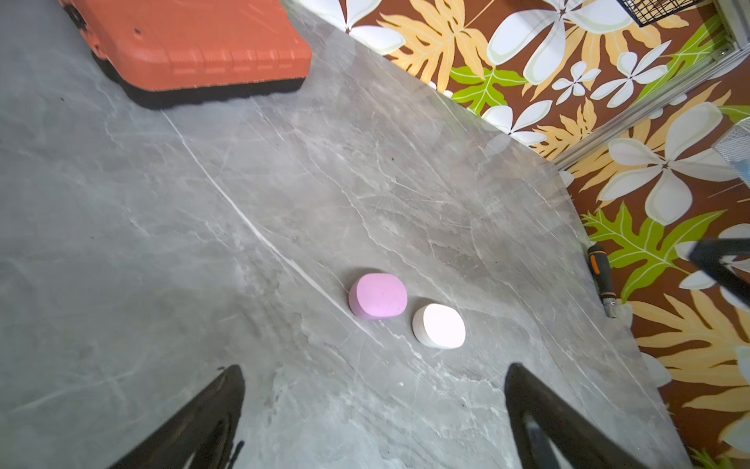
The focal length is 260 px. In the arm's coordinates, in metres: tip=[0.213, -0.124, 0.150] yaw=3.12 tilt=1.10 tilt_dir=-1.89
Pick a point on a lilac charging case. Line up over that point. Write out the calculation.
Lilac charging case: at (379, 290)
Going straight down, the gripper lands at: (274, 396)
Offset right in the picture ≈ 0.077 m
Offset up in the picture ≈ 0.084 m
Picture right, in the arm's axes = (cos(yaw), sin(yaw)) = (cos(3.12), sin(3.12)) = (-1.000, 0.022)
Picture up, in the arm's axes = (-sin(yaw), cos(yaw)) = (-0.022, -1.000)
Move = offset right × picture right + offset up × picture up = 0.077 × (-1.000, 0.022) + 0.084 × (-0.022, -1.000) = (-0.079, -0.082) m
Goal = tip + move = (0.213, -0.124) + (-0.079, -0.082) = (0.134, -0.206) m
Length of the move = √((-0.079)² + (-0.082)²) = 0.114 m
Lined up to begin with (within 0.02 m)? 0.114 ≥ 0.02, so no
